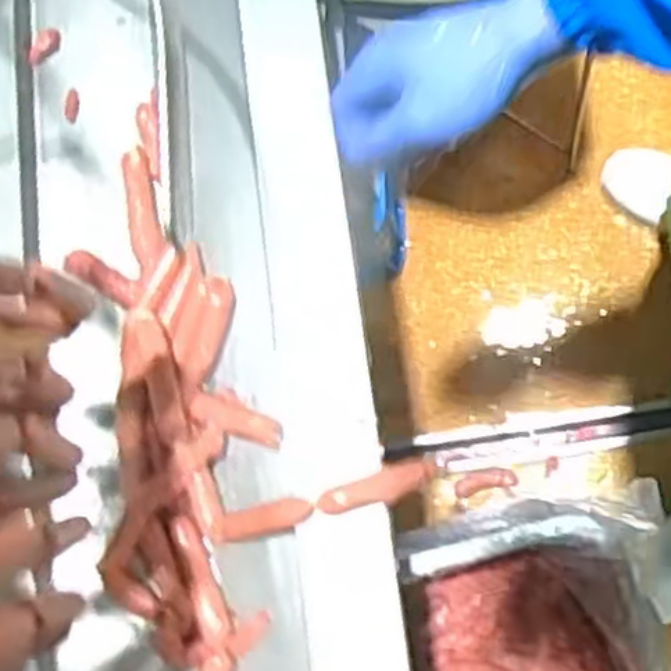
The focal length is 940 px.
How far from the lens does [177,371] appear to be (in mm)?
843

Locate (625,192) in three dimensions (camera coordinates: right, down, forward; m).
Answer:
(0.438, -0.216, 1.361)

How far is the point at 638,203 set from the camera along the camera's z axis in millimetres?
1355

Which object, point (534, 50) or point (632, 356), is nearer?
point (534, 50)

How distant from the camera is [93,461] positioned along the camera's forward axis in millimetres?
855

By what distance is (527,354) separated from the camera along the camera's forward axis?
4.578ft

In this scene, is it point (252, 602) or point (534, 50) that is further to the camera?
point (252, 602)

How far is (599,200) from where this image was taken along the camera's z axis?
137.6cm

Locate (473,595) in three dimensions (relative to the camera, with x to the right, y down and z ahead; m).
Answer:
(0.154, 0.277, 1.052)

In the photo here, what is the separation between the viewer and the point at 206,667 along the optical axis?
0.80 meters

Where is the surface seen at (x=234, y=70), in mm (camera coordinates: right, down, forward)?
(-91, -248, 881)

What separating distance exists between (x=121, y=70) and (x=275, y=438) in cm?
38.8

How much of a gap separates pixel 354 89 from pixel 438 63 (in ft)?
0.17

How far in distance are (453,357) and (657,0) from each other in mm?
1023

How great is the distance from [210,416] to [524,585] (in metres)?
0.40

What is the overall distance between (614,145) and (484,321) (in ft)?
1.08

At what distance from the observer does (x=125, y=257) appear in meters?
0.90

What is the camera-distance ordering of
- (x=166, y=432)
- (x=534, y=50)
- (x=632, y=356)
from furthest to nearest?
(x=632, y=356), (x=166, y=432), (x=534, y=50)

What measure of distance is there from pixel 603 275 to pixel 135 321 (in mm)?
780

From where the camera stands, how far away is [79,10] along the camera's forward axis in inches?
36.17

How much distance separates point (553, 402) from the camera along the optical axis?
137.1 cm

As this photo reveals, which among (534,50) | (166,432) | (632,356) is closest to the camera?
(534,50)
